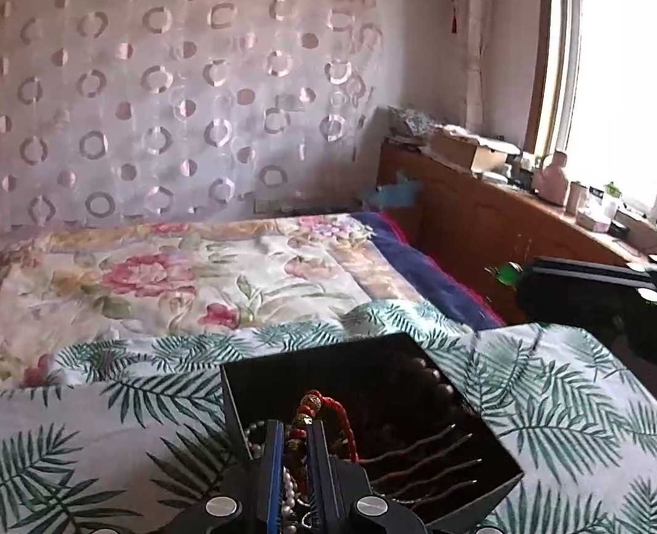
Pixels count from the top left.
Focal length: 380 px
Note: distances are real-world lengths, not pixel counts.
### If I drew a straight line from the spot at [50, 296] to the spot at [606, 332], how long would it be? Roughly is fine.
about 41in

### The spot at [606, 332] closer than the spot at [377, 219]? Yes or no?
yes

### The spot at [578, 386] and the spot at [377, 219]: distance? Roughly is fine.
about 49in

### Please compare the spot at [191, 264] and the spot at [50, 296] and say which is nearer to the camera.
the spot at [50, 296]

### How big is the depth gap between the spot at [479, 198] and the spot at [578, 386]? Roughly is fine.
about 51in

